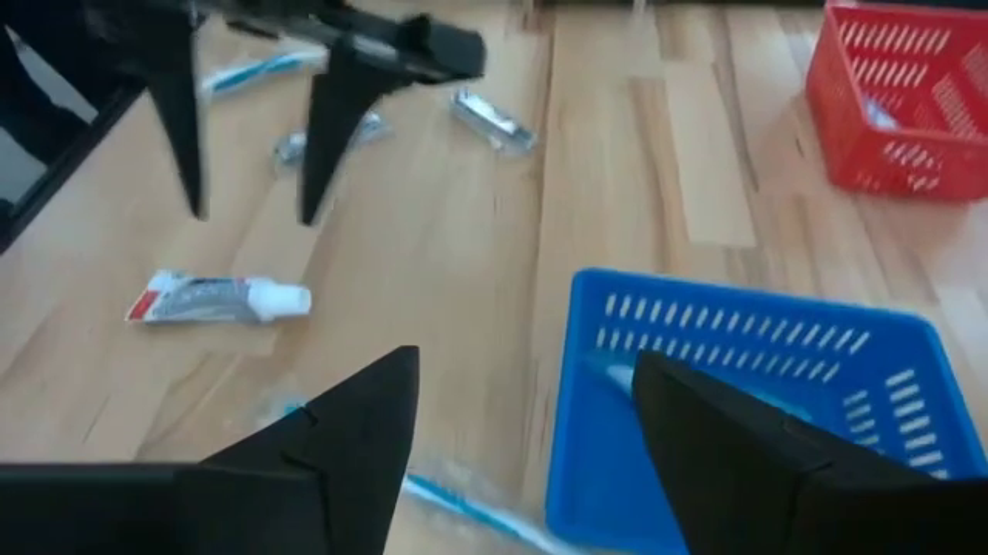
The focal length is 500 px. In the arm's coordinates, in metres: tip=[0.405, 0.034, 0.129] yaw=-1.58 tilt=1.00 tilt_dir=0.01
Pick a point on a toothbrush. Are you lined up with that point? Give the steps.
Toothbrush: at (502, 521)
Spot straight below the gripper: (519, 511)
Offset right in the picture: about -0.008 m
Offset up in the picture: about -0.005 m
Picture right, in the arm's axes = (cos(yaw), sin(yaw)) = (cos(-1.58), sin(-1.58)) = (-0.009, -1.000)
Picture up, in the arm's axes = (-sin(yaw), cos(yaw)) = (1.000, -0.009)
Move = offset right * picture right + offset up * picture up = -0.008 * (-0.009, -1.000) + (-0.005) * (1.000, -0.009) = (-0.005, 0.008) m
Goal = tip + move = (0.405, 0.034) + (-0.005, 0.008) = (0.400, 0.042) m
Length of the move = sqrt((-0.005)^2 + 0.008^2) = 0.009 m
Lined up (within 0.02 m)? 0.009 < 0.02, so yes
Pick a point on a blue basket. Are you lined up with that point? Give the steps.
Blue basket: at (845, 363)
Spot straight below the gripper: (519, 511)
Offset right in the picture: about 0.155 m
Offset up in the picture: about 0.060 m
Picture right, in the arm's axes = (cos(yaw), sin(yaw)) = (cos(-1.58), sin(-1.58)) = (-0.009, -1.000)
Picture up, in the arm's axes = (-sin(yaw), cos(yaw)) = (1.000, -0.009)
Move = offset right * picture right + offset up * picture up = 0.155 * (-0.009, -1.000) + 0.060 * (1.000, -0.009) = (0.059, -0.156) m
Goal = tip + move = (0.405, 0.034) + (0.059, -0.156) = (0.464, -0.122) m
Length of the move = sqrt(0.059^2 + (-0.156)^2) = 0.167 m
Lined up (within 0.02 m)? 0.167 >= 0.02, so no
